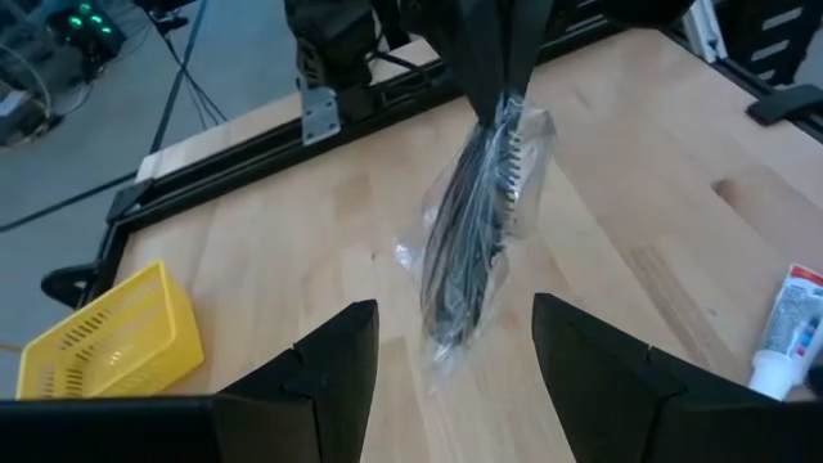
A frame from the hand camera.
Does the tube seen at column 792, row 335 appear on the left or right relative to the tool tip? right
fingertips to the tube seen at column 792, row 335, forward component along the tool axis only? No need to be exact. 12 centimetres
